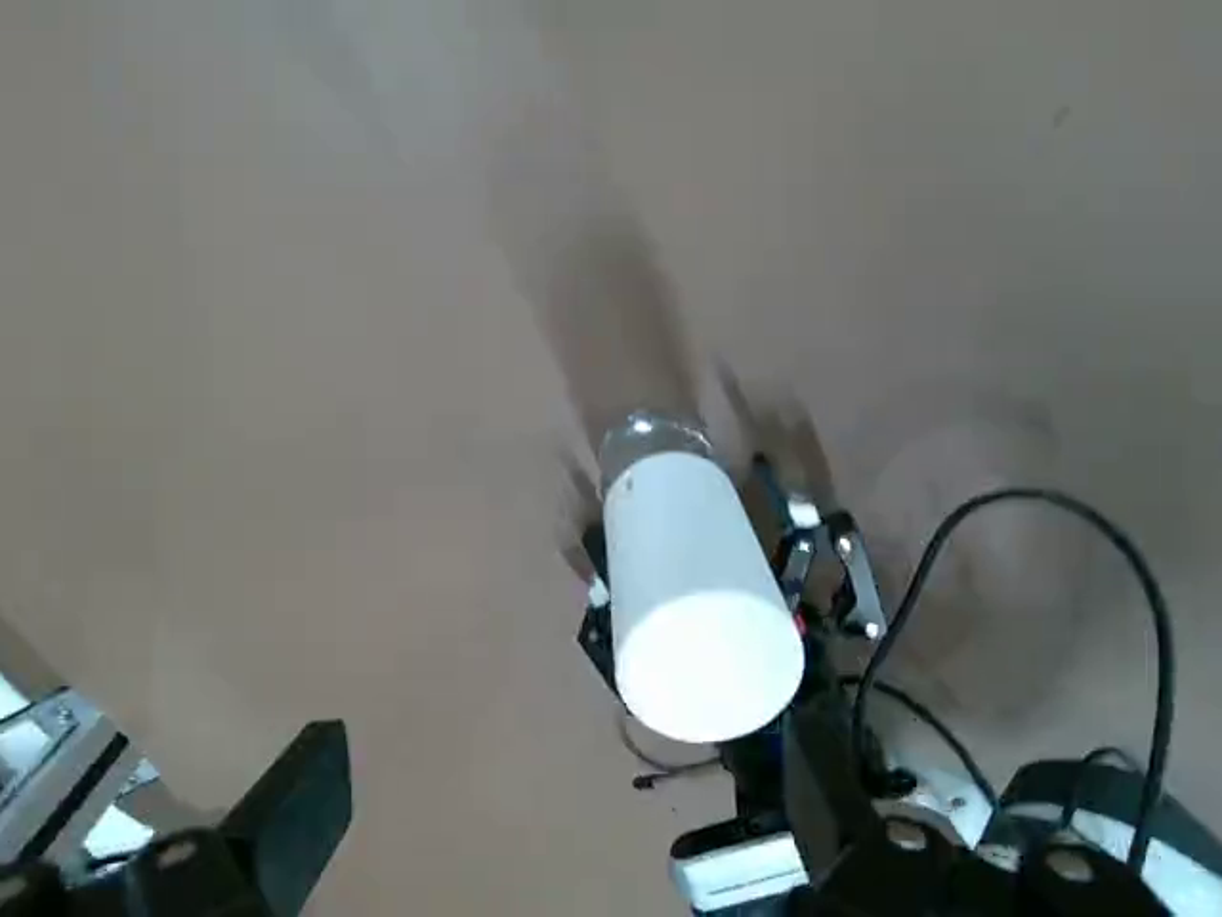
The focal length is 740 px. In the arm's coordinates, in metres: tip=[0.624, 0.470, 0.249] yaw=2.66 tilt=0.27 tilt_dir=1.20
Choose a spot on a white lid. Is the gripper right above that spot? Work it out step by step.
White lid: at (697, 602)
Where the gripper would land: (583, 395)
Gap right in the picture ≈ 0.036 m
Gap up in the picture ≈ -0.014 m
Picture right, in the arm's axes = (cos(yaw), sin(yaw)) = (cos(2.66), sin(2.66)) = (-0.886, 0.463)
Picture up, in the arm's axes = (-sin(yaw), cos(yaw)) = (-0.463, -0.886)
Move = gap right * picture right + gap up * picture up = 0.036 * (-0.886, 0.463) + (-0.014) * (-0.463, -0.886) = (-0.025, 0.029) m
Target = tip + move = (0.624, 0.470) + (-0.025, 0.029) = (0.599, 0.499) m
Length of the move = sqrt((-0.025)^2 + 0.029^2) = 0.038 m
Lined up (within 0.02 m)? 0.038 >= 0.02, so no
